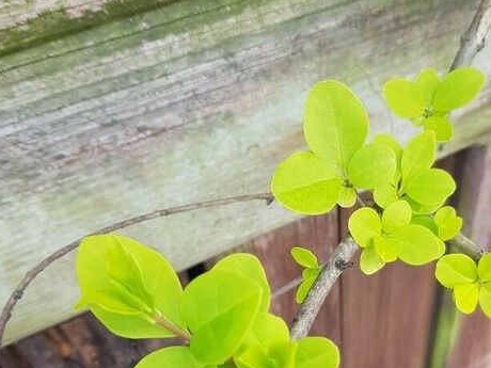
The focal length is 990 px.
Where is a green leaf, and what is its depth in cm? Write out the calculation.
Location: (114, 296)
Edges: (79, 248), (184, 328)
Apparent size = sqrt((184 - 79)**2 + (328 - 248)**2) = 132 px
Actual size ~ 3.8 cm
Distance from the camera = focal length * actual size / apparent size = 990 * 3.8 / 132 = 28.5 cm
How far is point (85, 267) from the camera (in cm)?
28.1
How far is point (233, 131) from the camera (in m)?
0.419
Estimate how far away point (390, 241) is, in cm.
33.5
